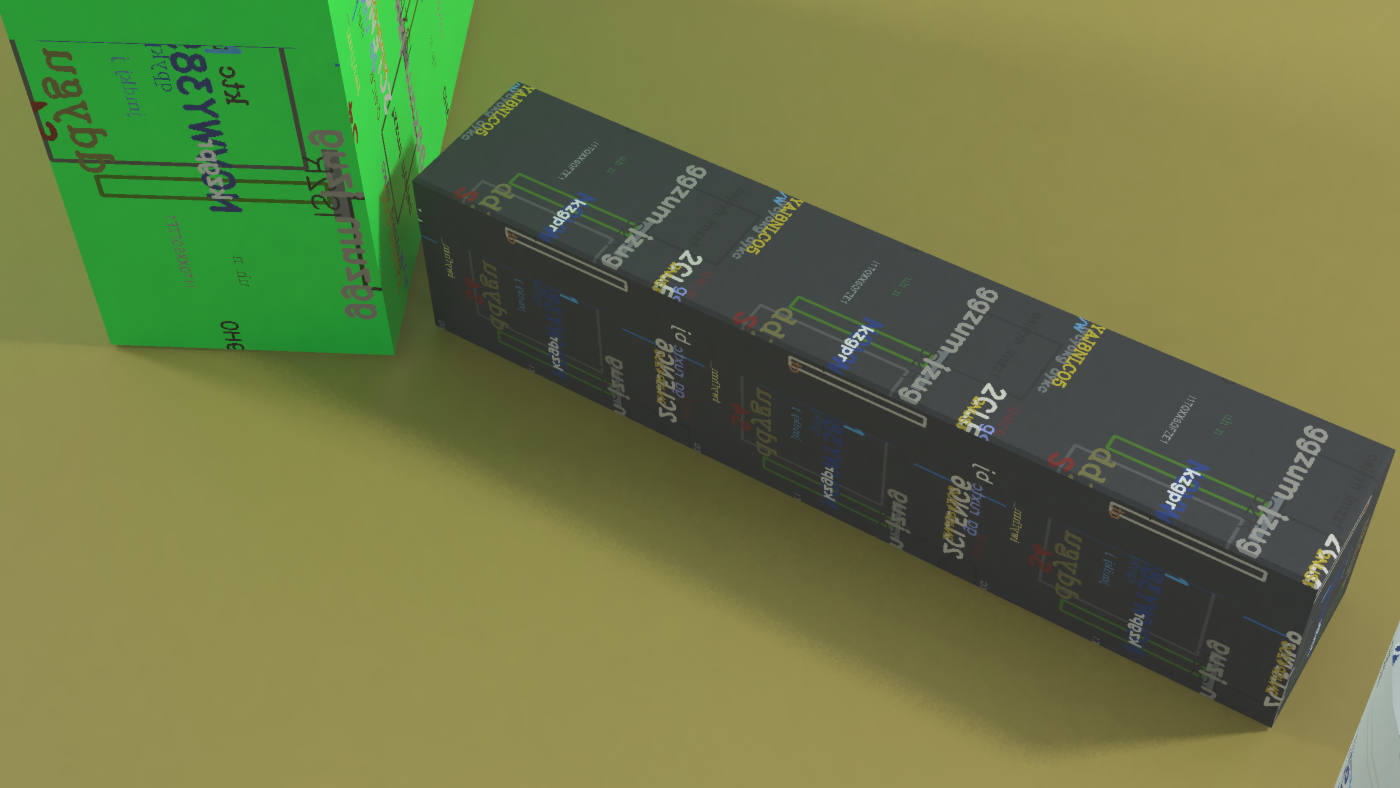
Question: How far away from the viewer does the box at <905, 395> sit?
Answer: 38.8 centimetres.

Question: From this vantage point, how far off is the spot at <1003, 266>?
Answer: 47.3 centimetres.

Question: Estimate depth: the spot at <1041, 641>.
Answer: 40.5 centimetres.

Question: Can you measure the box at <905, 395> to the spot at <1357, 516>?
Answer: 8.3 centimetres.

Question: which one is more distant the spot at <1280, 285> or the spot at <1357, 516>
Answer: The spot at <1280, 285>.

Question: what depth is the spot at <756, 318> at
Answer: 40.2 centimetres.

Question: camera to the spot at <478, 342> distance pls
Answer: 45.7 centimetres.

